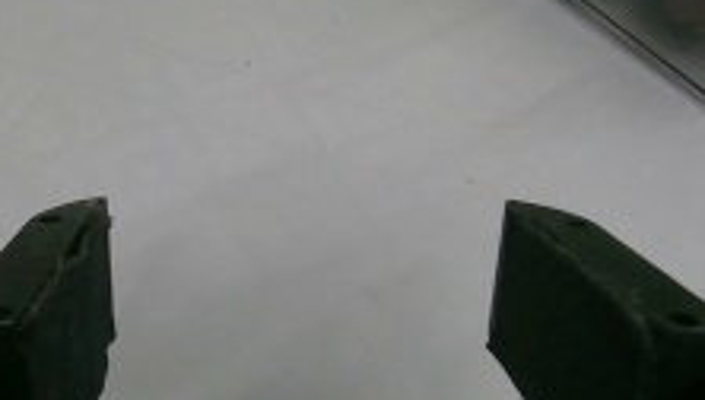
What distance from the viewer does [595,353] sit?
83 millimetres

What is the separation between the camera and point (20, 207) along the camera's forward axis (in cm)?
18.4

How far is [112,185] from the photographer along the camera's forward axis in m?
0.20

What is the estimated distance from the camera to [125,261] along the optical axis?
0.18 m

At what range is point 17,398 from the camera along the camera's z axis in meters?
0.07

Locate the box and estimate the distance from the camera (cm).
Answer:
(662, 4), 26.6 cm

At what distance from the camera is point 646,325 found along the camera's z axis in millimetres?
77

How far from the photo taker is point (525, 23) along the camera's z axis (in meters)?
0.29
